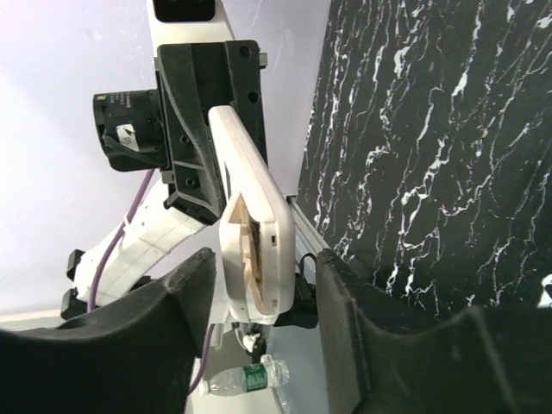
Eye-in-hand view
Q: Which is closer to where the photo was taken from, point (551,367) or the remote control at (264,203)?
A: Pretty sure it's point (551,367).
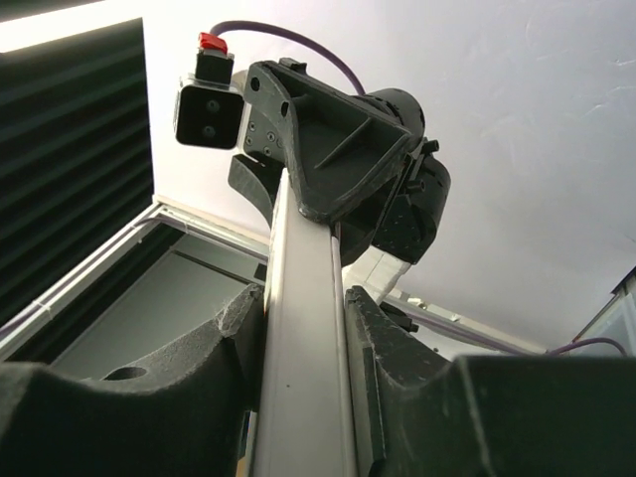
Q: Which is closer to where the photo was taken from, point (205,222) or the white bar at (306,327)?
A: Pretty sure it's the white bar at (306,327).
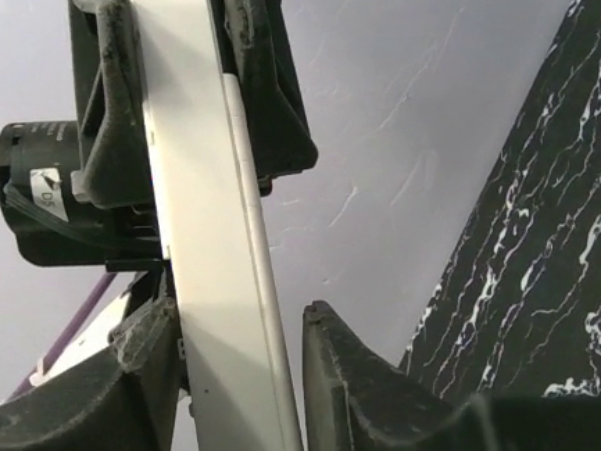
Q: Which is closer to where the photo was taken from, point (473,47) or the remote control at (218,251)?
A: Pretty sure it's the remote control at (218,251).
